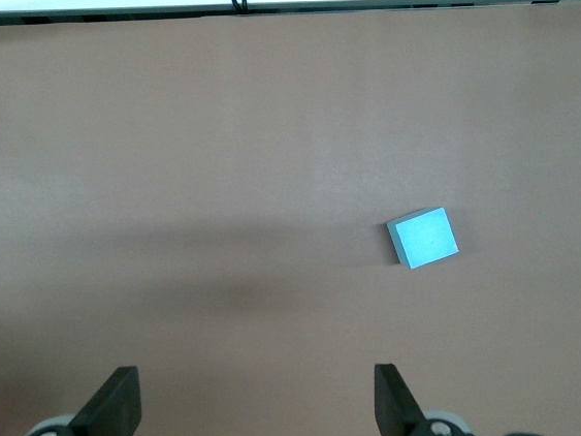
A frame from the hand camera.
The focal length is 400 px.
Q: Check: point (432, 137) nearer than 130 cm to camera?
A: Yes
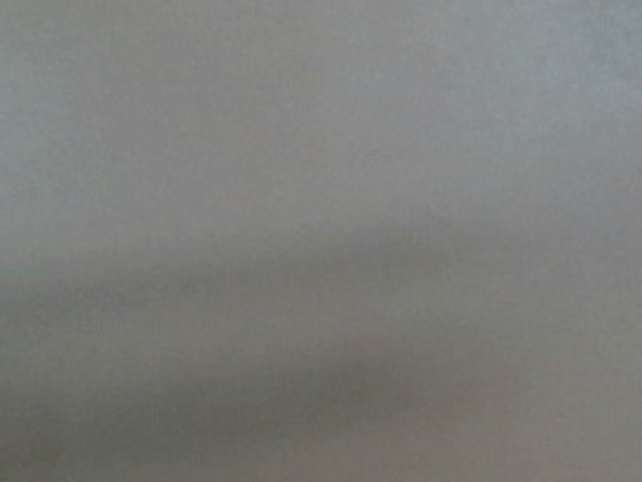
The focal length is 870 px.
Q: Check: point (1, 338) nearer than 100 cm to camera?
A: Yes
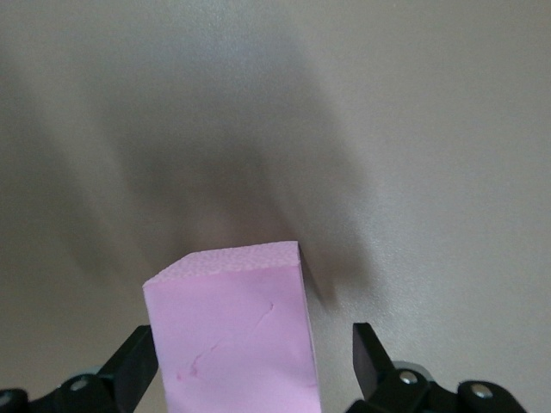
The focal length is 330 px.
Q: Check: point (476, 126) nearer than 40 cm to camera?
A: Yes
